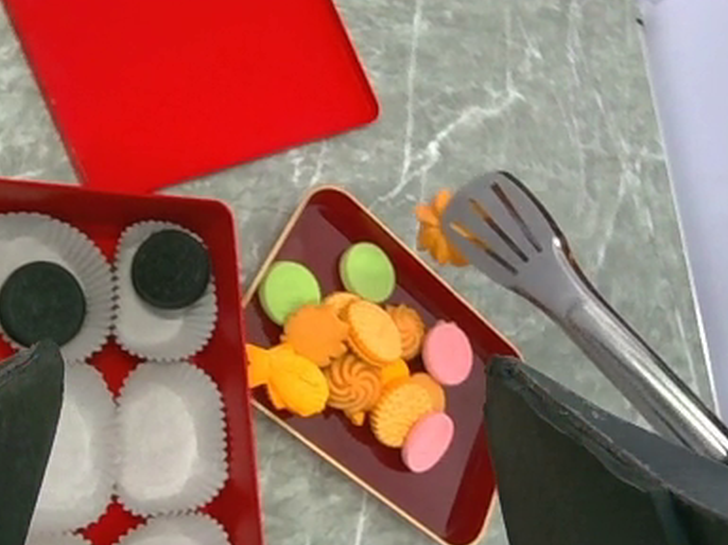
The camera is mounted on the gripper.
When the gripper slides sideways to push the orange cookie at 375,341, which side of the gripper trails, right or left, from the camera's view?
left

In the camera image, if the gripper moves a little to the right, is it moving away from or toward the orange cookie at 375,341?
toward

